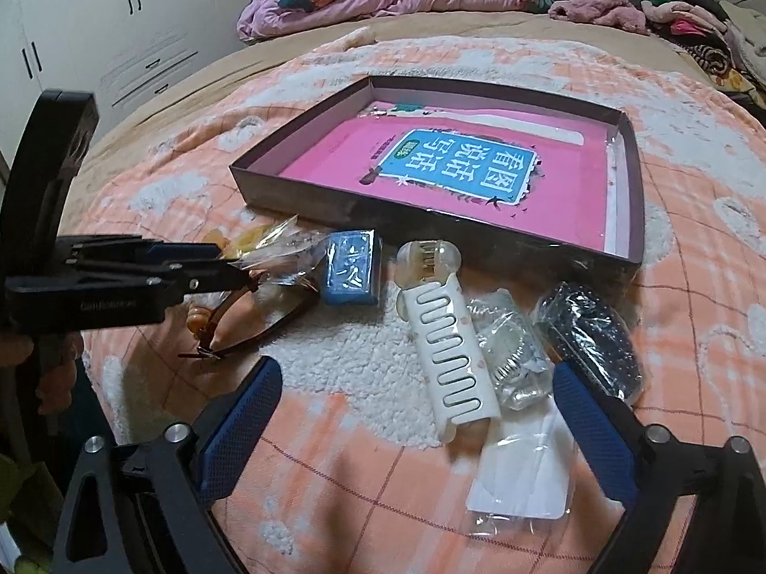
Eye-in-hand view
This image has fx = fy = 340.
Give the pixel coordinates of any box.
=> x=634, y=192
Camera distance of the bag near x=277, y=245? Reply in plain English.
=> The bag near x=277, y=245 sits 191 mm from the camera.
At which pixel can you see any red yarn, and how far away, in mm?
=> I can't find the red yarn in this picture.
